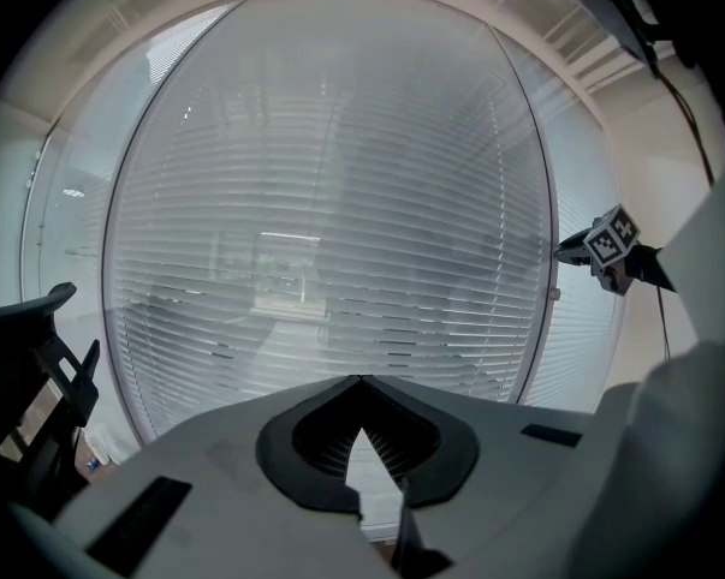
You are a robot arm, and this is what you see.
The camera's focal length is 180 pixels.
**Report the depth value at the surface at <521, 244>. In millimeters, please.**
331 mm

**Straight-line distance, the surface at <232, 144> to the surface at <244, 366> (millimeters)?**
389 mm

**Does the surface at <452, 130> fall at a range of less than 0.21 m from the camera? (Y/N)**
N

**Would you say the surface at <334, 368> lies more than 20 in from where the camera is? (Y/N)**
N

